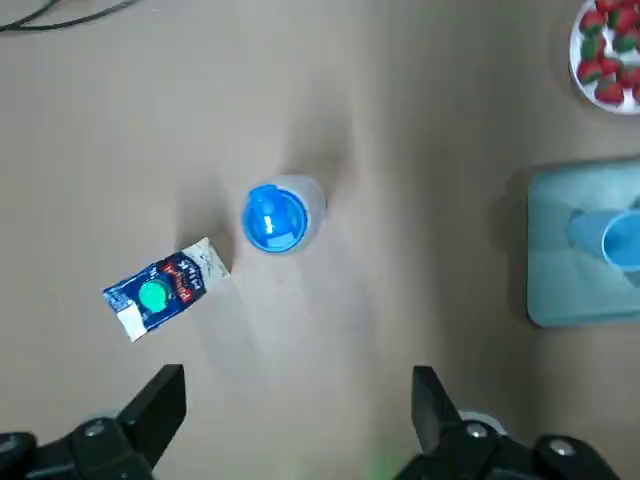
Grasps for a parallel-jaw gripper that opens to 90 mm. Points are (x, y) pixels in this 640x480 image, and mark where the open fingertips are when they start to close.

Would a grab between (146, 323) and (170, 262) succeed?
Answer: No

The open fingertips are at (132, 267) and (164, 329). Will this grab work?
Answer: Yes

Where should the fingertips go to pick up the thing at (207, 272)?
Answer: [[128, 268], [174, 324]]

